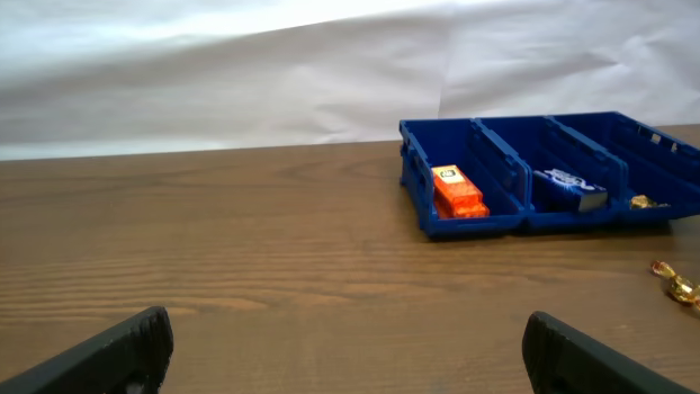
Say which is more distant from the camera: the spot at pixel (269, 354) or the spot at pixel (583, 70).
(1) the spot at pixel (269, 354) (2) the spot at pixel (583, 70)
2
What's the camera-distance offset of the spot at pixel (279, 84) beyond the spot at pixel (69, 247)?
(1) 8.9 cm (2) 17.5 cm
2
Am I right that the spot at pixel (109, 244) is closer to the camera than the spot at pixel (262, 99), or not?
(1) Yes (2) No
1
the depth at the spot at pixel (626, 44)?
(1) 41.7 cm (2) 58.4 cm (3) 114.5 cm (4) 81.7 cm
2
